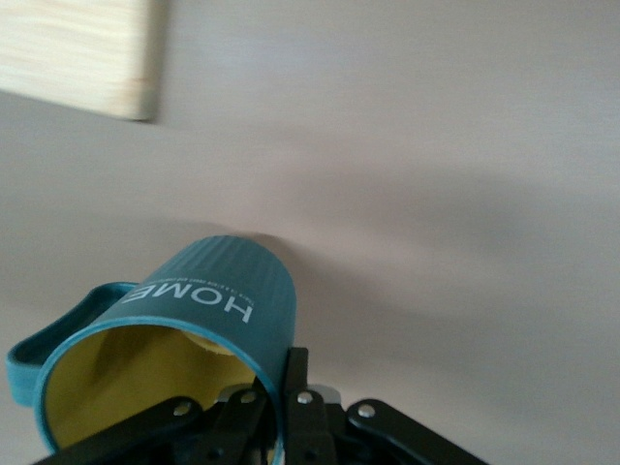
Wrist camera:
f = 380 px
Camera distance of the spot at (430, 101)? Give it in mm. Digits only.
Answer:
200
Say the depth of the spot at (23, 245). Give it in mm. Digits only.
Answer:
245
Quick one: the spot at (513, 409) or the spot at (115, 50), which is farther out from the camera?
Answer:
spot at (513, 409)
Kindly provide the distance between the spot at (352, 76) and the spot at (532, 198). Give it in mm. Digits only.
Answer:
121
